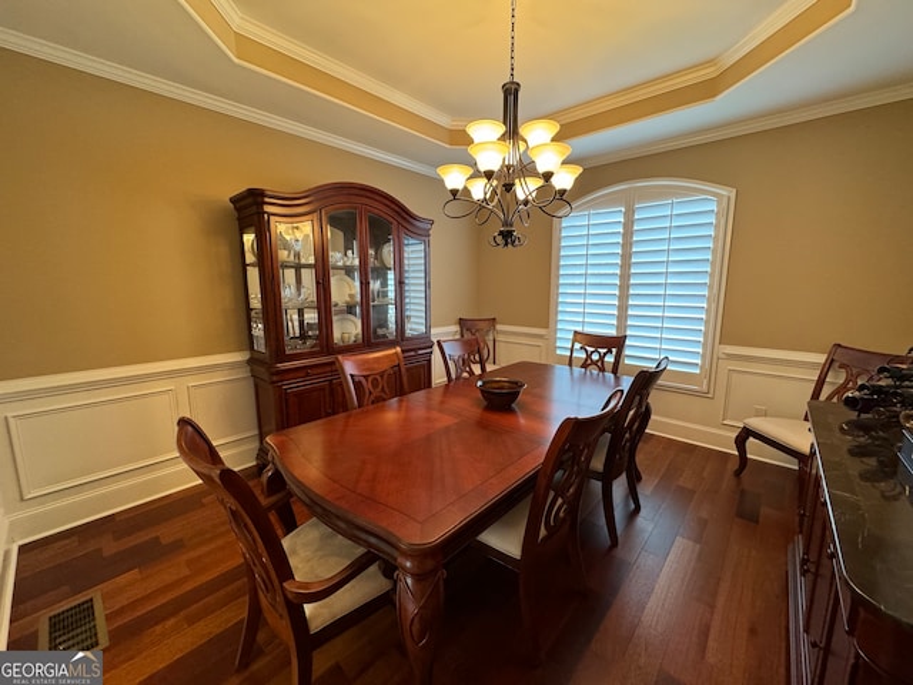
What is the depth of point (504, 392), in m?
1.83
